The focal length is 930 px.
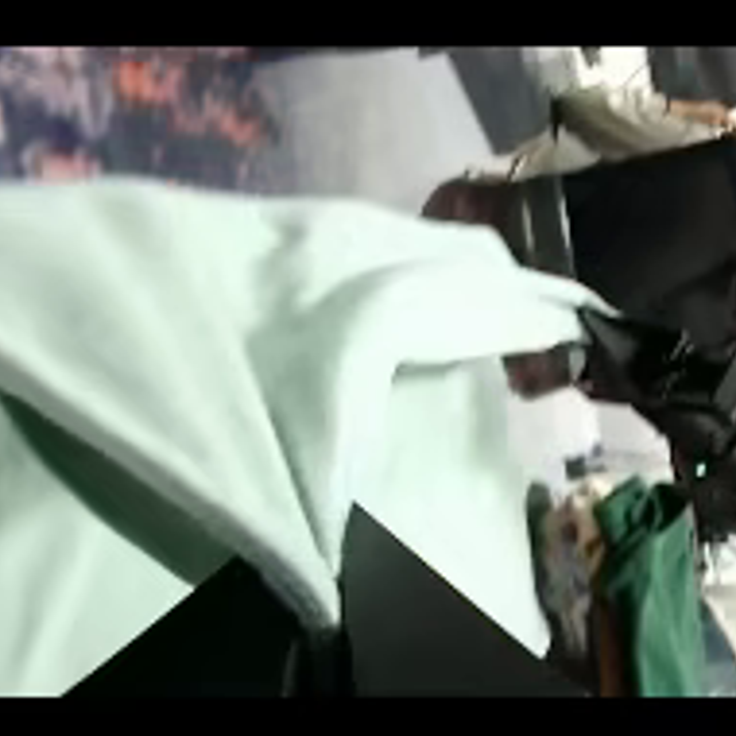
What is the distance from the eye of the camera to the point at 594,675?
0.91m

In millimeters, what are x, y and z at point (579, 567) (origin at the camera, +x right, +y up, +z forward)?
(207, -197, 921)

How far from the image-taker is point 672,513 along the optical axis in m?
0.96

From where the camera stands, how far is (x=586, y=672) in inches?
36.15

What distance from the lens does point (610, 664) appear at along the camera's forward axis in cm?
90.2

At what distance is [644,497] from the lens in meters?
0.98

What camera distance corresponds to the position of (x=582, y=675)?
0.92m

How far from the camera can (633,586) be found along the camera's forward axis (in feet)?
2.85

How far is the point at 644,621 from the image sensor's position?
0.88 m

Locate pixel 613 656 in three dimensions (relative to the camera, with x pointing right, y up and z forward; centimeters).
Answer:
(23.6, -27.8, 90.0)

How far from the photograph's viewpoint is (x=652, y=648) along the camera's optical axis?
2.945ft

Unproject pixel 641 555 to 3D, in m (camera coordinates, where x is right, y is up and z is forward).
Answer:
(0.254, -0.175, 0.875)
